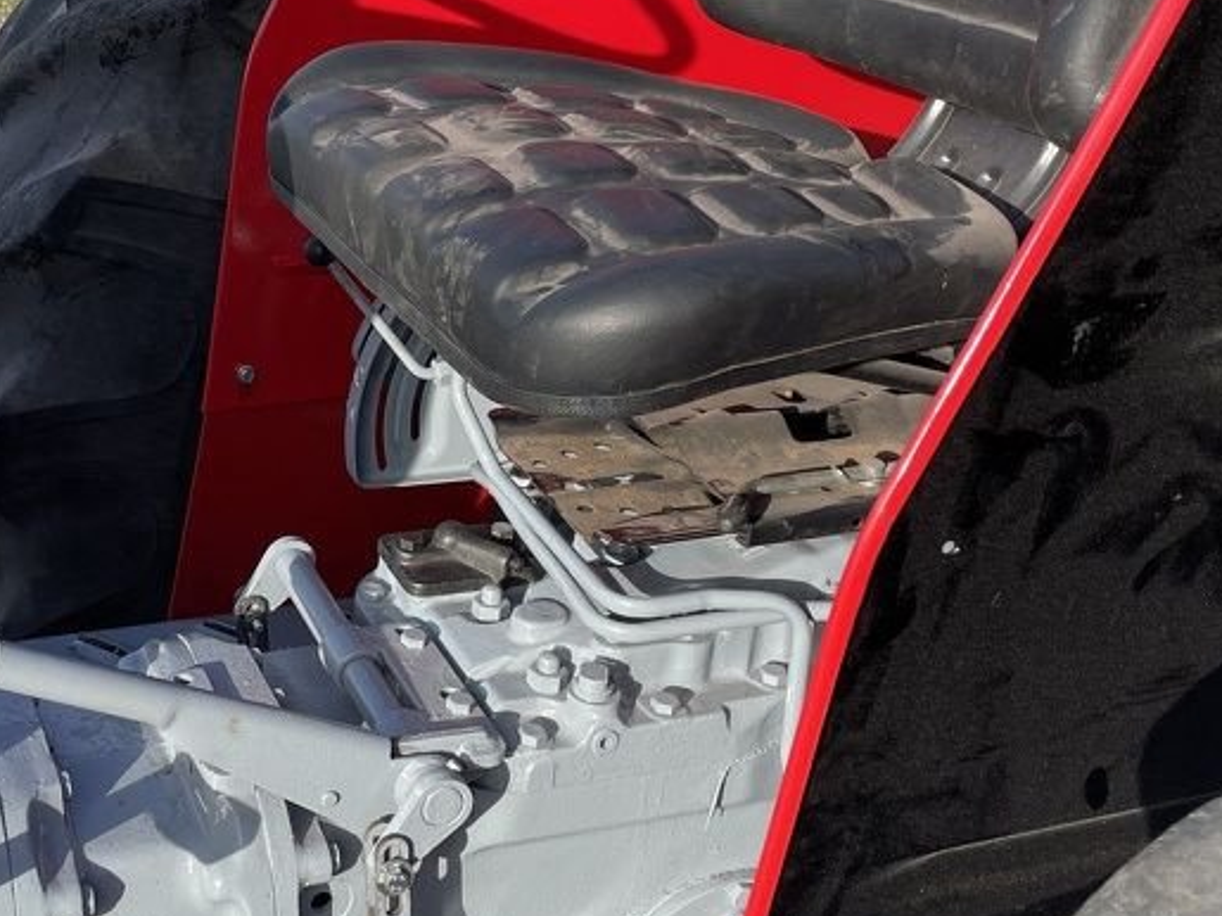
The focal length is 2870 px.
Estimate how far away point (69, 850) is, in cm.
163.3
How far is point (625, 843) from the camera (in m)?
1.727
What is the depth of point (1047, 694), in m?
1.608
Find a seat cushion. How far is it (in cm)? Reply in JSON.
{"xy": [620, 226], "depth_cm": 171.3}
